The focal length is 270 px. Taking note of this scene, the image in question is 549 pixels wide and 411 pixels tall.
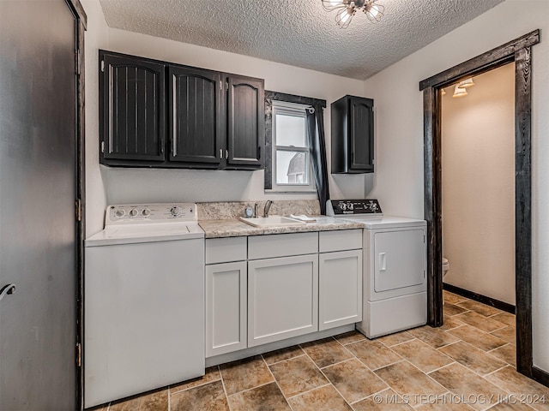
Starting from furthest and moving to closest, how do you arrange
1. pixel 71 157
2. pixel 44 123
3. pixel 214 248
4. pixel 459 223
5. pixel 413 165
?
pixel 459 223, pixel 413 165, pixel 214 248, pixel 71 157, pixel 44 123

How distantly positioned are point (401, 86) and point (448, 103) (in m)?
0.92

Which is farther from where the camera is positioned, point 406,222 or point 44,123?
point 406,222

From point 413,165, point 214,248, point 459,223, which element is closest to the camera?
point 214,248

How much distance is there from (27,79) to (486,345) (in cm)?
316

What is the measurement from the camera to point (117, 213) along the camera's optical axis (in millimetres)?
2055

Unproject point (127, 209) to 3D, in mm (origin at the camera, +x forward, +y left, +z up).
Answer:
(2096, 1145, -30)

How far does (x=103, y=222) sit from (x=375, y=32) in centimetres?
262

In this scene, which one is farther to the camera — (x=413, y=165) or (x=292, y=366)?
(x=413, y=165)

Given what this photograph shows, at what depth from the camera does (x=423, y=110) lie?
247 cm

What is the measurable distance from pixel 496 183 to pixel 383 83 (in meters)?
1.57

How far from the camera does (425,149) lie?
8.01ft

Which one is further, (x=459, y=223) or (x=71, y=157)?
(x=459, y=223)

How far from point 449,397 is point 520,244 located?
3.50 ft

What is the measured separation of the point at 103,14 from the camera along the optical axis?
2014 millimetres

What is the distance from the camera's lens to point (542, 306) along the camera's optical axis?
1.67m

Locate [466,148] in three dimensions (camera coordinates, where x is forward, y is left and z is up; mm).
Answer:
(3027, -2156, 641)

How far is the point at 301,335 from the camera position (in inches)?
81.8

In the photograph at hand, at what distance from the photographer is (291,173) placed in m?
2.95

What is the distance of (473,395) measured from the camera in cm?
156

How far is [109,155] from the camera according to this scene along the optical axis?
187cm

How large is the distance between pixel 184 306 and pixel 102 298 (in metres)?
0.44

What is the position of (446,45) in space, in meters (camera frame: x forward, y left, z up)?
(2.28, -1.46, 1.35)
